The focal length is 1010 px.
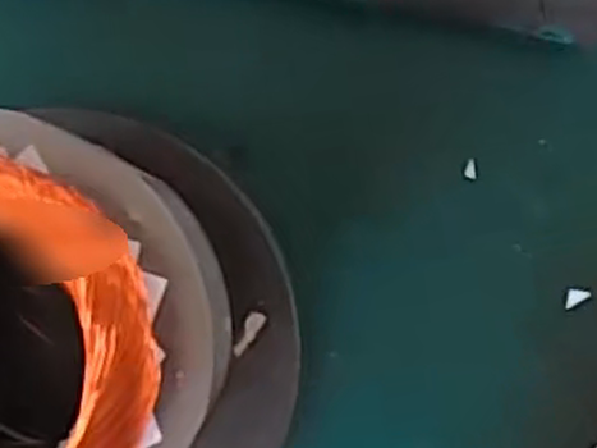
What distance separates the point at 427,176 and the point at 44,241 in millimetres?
189

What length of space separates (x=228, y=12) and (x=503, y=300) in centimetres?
16.6

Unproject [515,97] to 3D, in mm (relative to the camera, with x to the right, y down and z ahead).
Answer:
(91, -53, 421)

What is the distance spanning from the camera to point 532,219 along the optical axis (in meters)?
0.425

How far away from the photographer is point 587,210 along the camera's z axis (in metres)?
0.425

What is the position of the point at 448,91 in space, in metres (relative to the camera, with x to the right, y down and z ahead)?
(0.062, -0.055, 0.421)

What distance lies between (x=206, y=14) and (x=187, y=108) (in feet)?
0.131

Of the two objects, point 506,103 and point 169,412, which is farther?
point 506,103

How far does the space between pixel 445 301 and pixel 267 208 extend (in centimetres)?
8.5

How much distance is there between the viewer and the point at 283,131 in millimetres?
426

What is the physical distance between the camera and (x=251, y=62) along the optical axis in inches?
16.60

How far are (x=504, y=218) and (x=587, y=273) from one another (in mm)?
41

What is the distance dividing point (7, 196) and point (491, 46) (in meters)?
0.220

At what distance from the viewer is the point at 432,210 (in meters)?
0.428

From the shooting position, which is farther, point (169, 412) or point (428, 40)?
point (428, 40)

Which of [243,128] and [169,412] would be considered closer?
[169,412]

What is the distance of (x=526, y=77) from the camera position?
0.420m

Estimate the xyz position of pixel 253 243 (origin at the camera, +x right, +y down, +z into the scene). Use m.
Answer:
(-0.018, 0.008, 0.415)

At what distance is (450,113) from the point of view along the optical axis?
1.384ft

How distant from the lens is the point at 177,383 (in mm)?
319

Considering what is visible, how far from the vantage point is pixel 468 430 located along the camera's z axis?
0.434 meters
